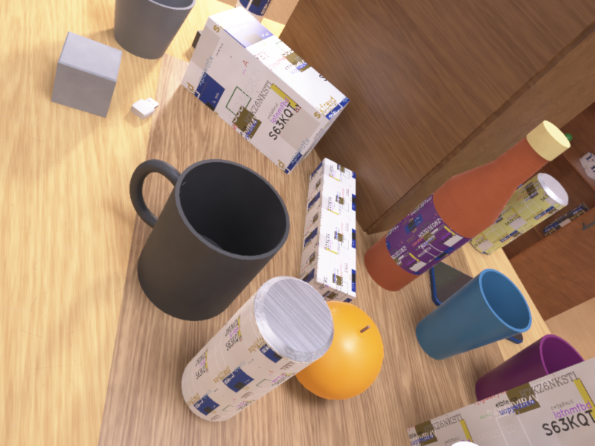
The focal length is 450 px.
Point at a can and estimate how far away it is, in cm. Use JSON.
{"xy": [258, 348], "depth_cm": 24.7}
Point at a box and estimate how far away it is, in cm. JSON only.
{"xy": [262, 88], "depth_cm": 49.0}
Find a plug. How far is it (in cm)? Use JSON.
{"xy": [144, 108], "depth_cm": 46.9}
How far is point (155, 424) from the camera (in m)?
0.311
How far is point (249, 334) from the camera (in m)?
0.250
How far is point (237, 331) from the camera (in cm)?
26.1
